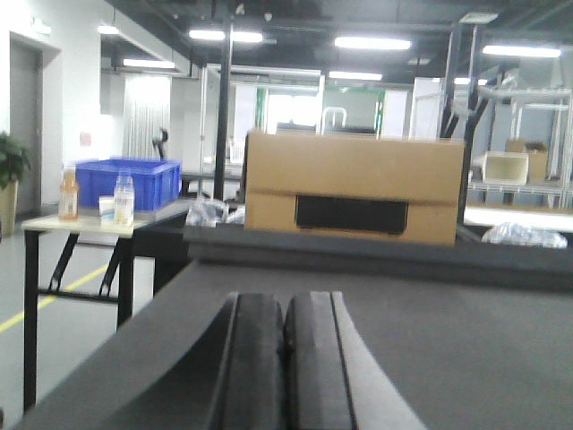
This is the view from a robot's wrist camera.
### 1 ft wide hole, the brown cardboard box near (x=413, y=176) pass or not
Yes.

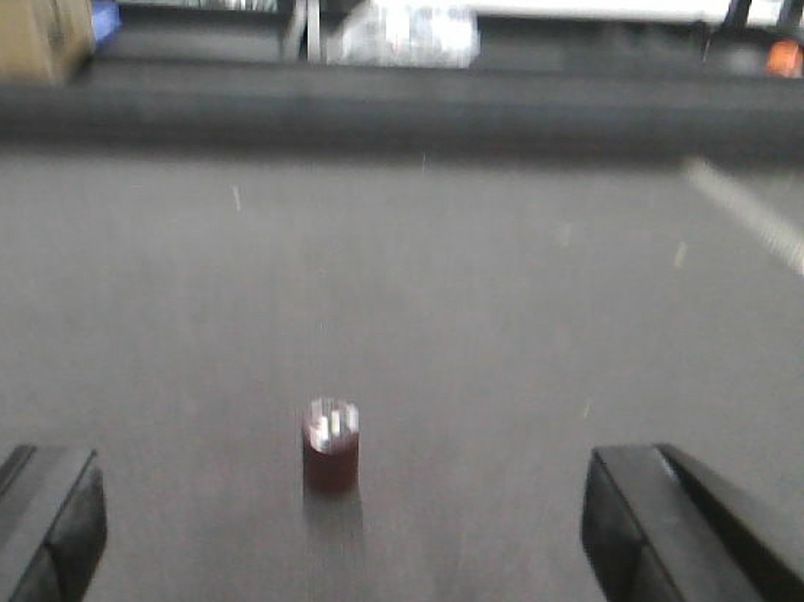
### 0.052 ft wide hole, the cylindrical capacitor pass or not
No.

